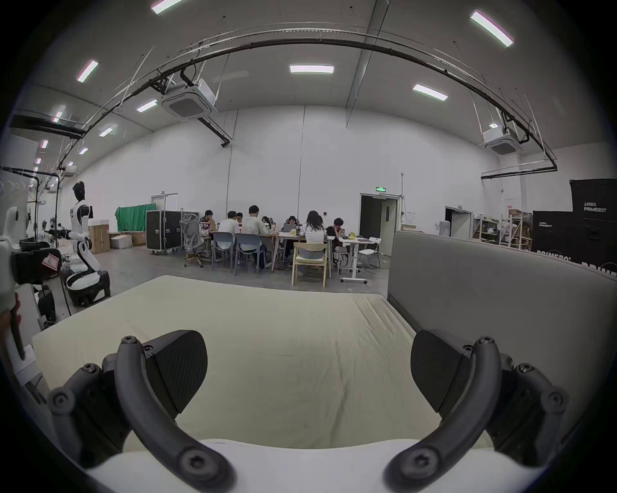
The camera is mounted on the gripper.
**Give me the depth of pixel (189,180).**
About 235.1 in.

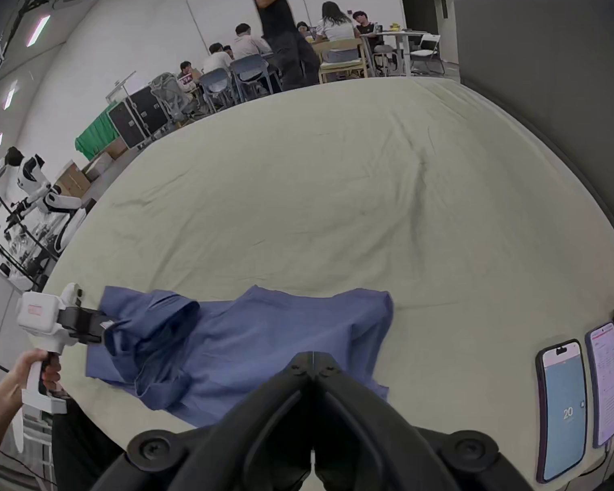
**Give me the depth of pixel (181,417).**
About 6.9 in.

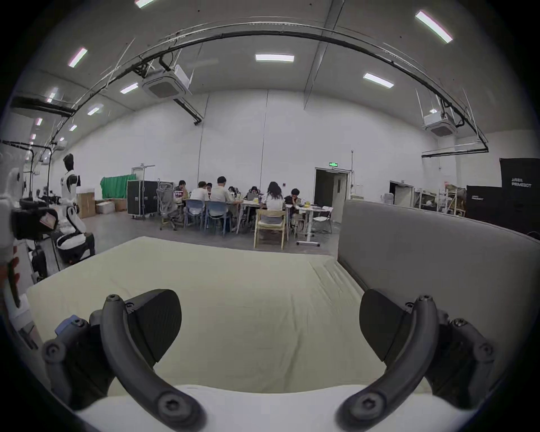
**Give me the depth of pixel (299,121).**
About 223.8 in.

